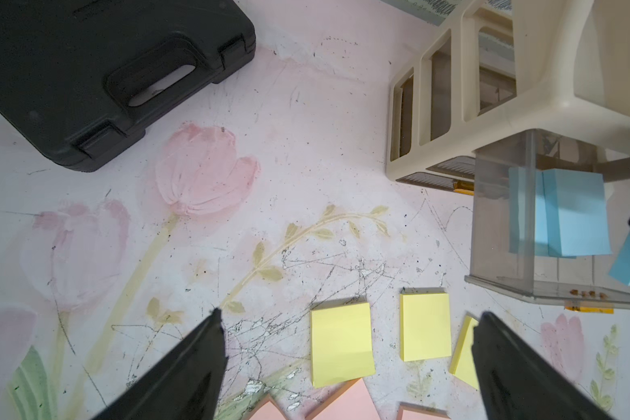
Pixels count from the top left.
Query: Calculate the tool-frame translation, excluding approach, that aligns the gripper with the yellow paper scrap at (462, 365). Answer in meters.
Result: right: 0.157; down: 0.306
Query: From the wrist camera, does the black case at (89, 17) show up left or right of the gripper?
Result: left
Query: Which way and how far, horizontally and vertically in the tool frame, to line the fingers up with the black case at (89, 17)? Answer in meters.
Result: left: 0.248; up: 0.097
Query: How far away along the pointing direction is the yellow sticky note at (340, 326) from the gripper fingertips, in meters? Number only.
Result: 0.160
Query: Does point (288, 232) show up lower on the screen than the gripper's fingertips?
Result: no
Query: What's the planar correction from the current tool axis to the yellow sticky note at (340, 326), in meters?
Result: left: 0.011; down: 0.220
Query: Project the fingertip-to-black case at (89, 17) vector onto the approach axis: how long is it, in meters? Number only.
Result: 0.233
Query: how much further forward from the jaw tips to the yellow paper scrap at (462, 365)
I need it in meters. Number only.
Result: 0.166
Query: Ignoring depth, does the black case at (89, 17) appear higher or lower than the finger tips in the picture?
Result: higher
